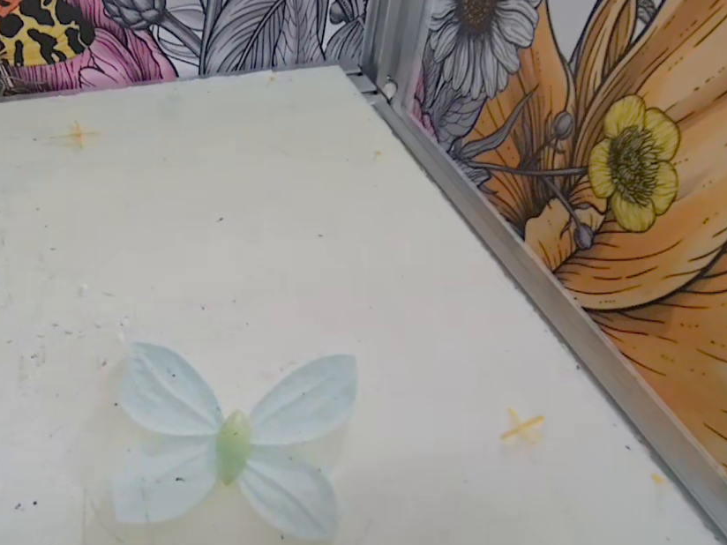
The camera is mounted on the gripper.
Query: Tell me how far into the scene point (416, 282) sits, measured from the camera. (Unit: mm)
Result: 314 millimeters
Query: What depth would a depth sensor at the camera report for point (495, 355)? (Unit: mm)
Result: 287 millimeters
Query: Between point (383, 85) and point (161, 5), which is nearer the lens?
Result: Point (161, 5)
Query: How do point (185, 479) and point (460, 212) compare, which is closer to the camera?
Result: Point (185, 479)
Query: What's the z-distance of point (175, 272) from the camera? (Unit: mm)
Result: 293 millimeters
Query: From point (460, 212), how far is point (161, 5)? (Unit: mm)
Result: 258 millimeters
Query: Point (416, 282) and point (185, 479): distance? (Unit: mm)
Result: 153 millimeters
Query: Any idea how far point (383, 85) is from point (175, 272)? (Unit: mm)
Result: 285 millimeters
